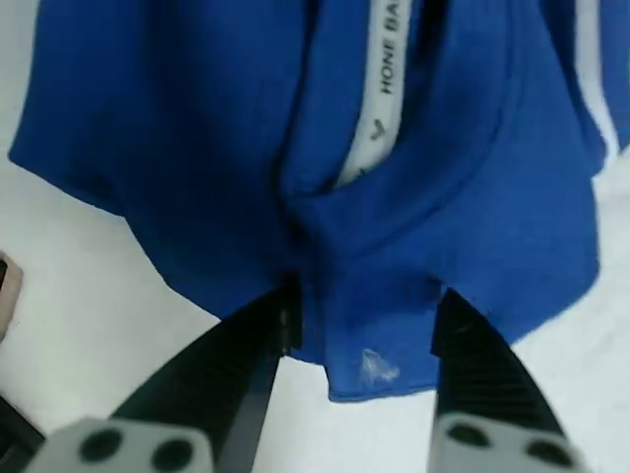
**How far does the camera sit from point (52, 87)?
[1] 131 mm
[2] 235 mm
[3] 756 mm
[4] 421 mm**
1

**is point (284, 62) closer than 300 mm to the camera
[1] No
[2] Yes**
2

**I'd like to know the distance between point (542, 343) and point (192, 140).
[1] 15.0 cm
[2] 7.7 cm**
1

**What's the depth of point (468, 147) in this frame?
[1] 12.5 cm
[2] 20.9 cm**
1

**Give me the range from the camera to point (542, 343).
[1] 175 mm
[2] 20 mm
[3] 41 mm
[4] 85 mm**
1

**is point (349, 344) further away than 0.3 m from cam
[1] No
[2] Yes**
1

